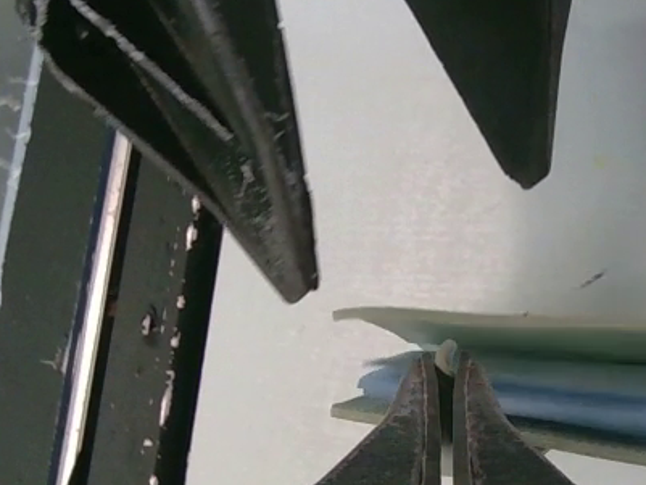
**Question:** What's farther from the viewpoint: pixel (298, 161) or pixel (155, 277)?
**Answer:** pixel (155, 277)

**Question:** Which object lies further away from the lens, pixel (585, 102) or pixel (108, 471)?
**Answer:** pixel (108, 471)

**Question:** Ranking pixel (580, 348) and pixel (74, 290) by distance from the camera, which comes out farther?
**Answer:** pixel (74, 290)

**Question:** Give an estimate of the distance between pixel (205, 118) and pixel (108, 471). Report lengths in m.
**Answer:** 0.230 meters

